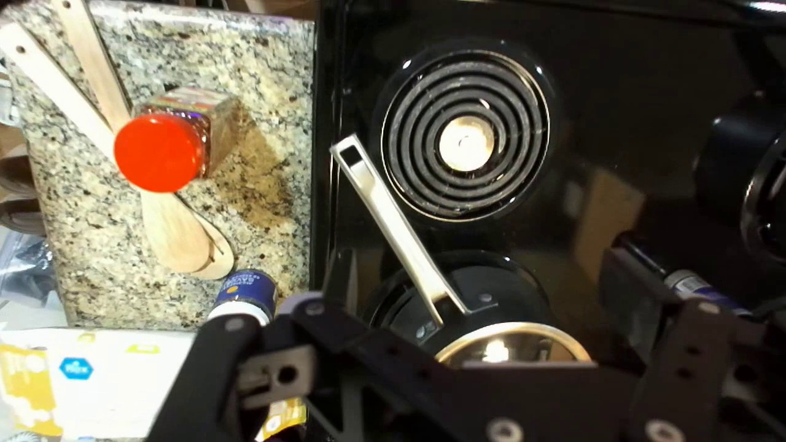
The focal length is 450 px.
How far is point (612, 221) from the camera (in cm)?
49.9
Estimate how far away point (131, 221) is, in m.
0.489
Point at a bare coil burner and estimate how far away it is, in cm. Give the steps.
Position in the image: (466, 142)
Edges: (419, 211), (510, 60)
Apparent size = √((510 − 419)² + (211 − 60)²) = 176 px
Physical size ≈ 16.3 cm
Depth = focal length × physical size / apparent size = 450 × 16.3 / 176 = 41.7 cm
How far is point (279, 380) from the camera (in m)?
0.113
